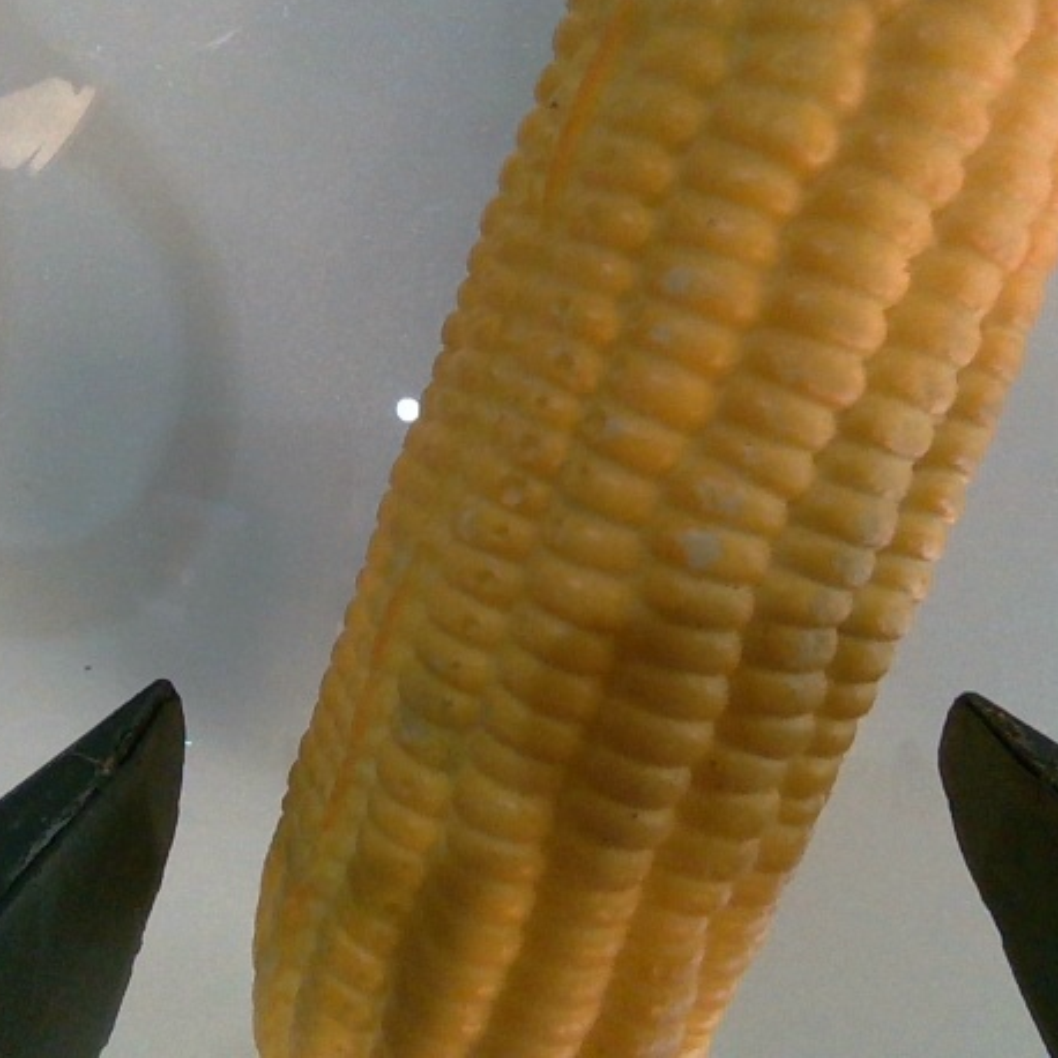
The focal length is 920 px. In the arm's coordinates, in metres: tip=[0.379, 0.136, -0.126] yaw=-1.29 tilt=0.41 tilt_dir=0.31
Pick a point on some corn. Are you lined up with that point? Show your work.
Corn: pixel (671, 530)
Spot straight below the gripper: (557, 720)
Gap right in the image ~ 0.006 m
Gap up in the image ~ 0.024 m
Image right, in the arm's axes = (cos(yaw), sin(yaw)) = (cos(-1.29), sin(-1.29)) = (0.277, -0.961)
Image up, in the arm's axes = (-sin(yaw), cos(yaw)) = (0.961, 0.277)
Move = gap right * image right + gap up * image up = 0.006 * (0.277, -0.961) + 0.024 * (0.961, 0.277) = (0.025, 0.001) m
Goal = tip + move = (0.379, 0.136) + (0.025, 0.001) = (0.404, 0.137) m
Length of the move = sqrt(0.025**2 + 0.001**2) = 0.025 m
Lined up (within 0.02 m)? 0.025 >= 0.02, so no
